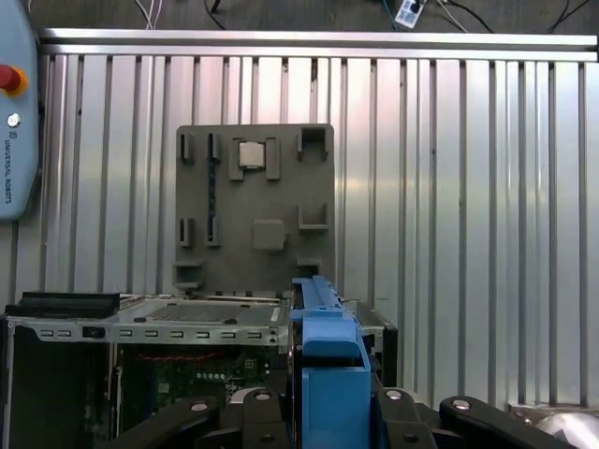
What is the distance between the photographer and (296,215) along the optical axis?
0.48 meters

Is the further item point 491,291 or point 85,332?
point 491,291

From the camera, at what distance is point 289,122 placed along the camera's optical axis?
49.8cm

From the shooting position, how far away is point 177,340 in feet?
1.03

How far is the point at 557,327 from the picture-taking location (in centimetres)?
48.2

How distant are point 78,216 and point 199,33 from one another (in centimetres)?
29.9

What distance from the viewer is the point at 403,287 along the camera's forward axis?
1.596 ft

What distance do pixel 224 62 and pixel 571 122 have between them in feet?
1.56

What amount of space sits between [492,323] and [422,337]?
0.309 feet

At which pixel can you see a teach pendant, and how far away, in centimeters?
(14, 112), 46.4 centimeters

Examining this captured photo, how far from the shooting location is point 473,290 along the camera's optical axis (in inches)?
19.09

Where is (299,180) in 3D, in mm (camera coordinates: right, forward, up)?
(3, 484, 63)

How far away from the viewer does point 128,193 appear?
49.7 centimetres

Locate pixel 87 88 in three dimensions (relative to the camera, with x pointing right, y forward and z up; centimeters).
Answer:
(-28.7, 50.3, 19.2)

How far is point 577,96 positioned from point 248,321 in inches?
20.51

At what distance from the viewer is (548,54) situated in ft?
1.63

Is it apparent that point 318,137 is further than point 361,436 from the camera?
Yes

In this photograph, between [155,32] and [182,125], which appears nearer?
[182,125]
